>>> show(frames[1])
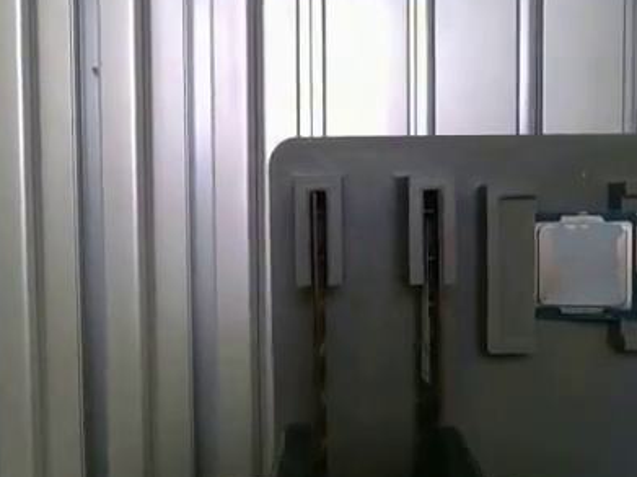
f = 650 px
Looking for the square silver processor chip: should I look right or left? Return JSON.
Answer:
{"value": "right"}
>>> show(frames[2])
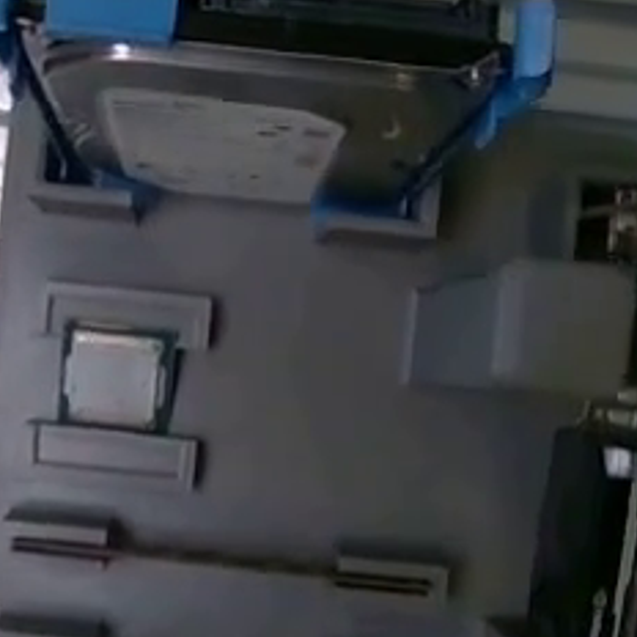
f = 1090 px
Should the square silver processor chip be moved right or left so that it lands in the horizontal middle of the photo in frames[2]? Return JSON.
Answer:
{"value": "right"}
